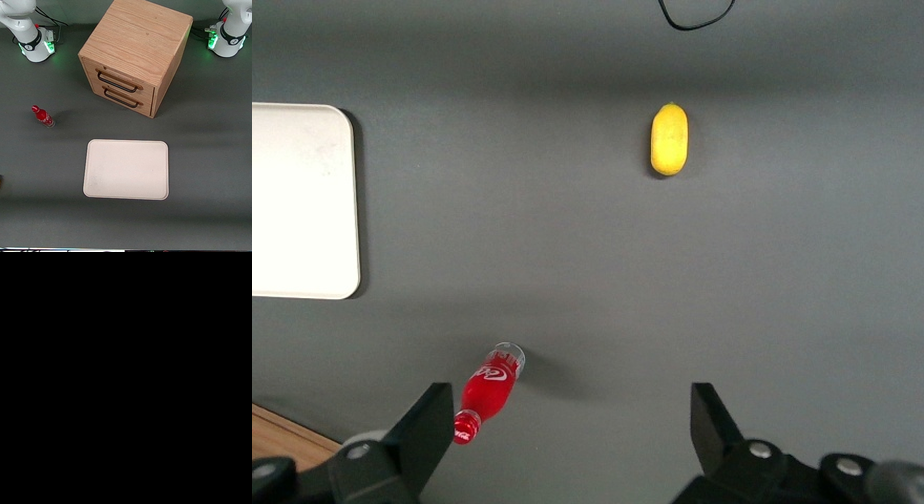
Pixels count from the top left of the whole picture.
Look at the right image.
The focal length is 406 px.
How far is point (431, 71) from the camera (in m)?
0.533
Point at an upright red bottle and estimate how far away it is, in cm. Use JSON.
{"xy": [488, 390], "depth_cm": 46.3}
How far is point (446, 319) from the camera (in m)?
0.581
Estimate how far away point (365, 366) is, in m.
0.594
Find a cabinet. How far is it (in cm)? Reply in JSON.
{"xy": [285, 436], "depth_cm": 59.8}
